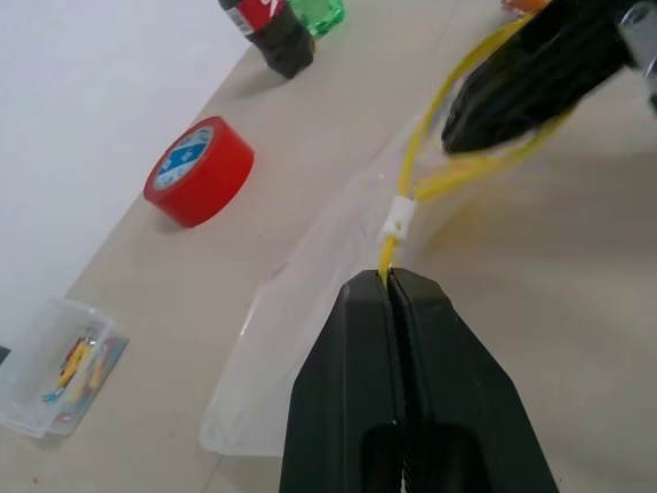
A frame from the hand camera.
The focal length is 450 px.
(1) In this picture, how far from the camera is the spot at x=62, y=388, in centimeters?
Solution: ~39.3 centimetres.
(2) Which has more distance from the camera: the spot at x=565, y=79 or the spot at x=166, y=187?
Solution: The spot at x=166, y=187.
(3) Depth estimate for the spot at x=61, y=459, please. [centimeters]
Solution: ~34.8 centimetres.
(4) In this picture, how far from the camera is the spot at x=203, y=437, in centimeters?
Solution: ~26.4 centimetres.
(5) How much distance separates the camera from the spot at x=418, y=383, in centimeters?
Solution: ~6.3 centimetres.
(6) how far away is the spot at x=158, y=292 from the camera in this shot
[centimeters]
Solution: ~41.2 centimetres.
(7) How far apart are the spot at x=203, y=437 and the spot at x=418, y=383 in real space, point to point, in centimeters?
Solution: ~23.8 centimetres.
(8) Say how far the spot at x=62, y=388 is from the spot at x=61, y=459. [centimeters]
Solution: ~6.6 centimetres.
